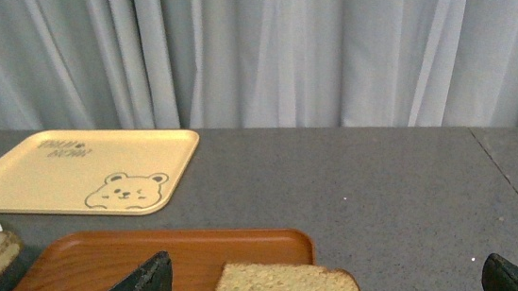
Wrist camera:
**What would it take, sideways and vertically, for the arm to point at the wood tray near (83,264)?**
Roughly 24.9 centimetres to the left and 22.3 centimetres down.

**How deep is the wood tray near (83,264) relative to the fingertips, in the gripper's pointing direction?**
Still 23.9 centimetres.

